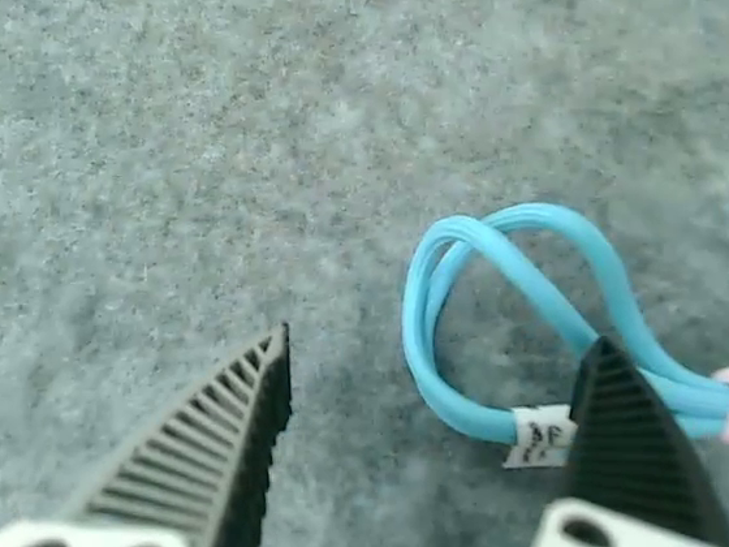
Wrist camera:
Measured in 3D, the distance from the point at <89, 280> to the point at <18, 298> is 21 millimeters.
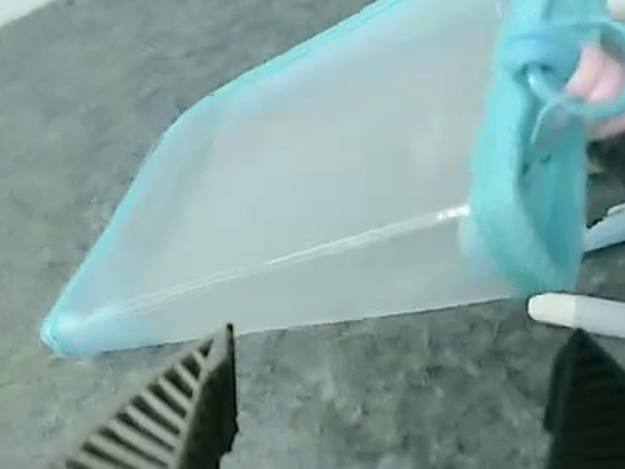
Measured in 3D, the distance from the white pen at <600, 316> to the point at <428, 444> is 70 millimeters.
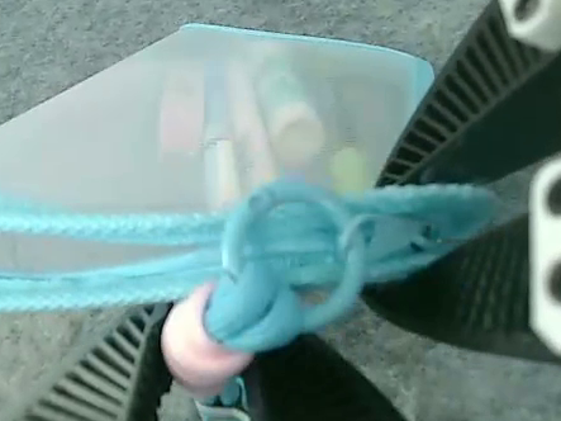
Measured in 3D, the distance from the point at <470, 396> to the pink bead at <198, 345> is 114 millimeters.
